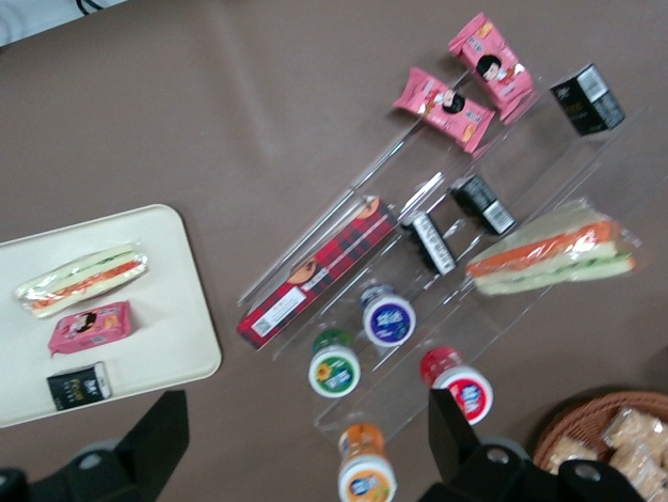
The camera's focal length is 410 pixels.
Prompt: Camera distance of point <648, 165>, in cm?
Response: 59.7

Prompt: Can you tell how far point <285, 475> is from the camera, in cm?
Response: 64.6

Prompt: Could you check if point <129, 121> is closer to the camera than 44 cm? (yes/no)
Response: no

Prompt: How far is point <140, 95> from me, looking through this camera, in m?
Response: 0.575

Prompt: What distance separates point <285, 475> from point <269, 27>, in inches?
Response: 26.4

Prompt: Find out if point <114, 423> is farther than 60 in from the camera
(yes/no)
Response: no

